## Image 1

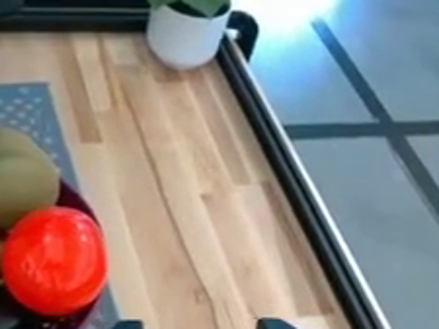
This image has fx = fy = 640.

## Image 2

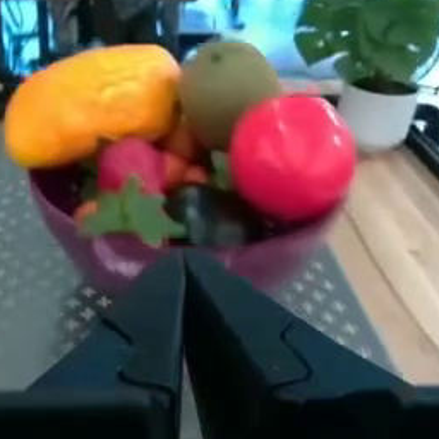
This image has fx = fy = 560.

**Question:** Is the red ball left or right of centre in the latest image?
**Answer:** Right.

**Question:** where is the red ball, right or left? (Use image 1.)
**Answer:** Left.

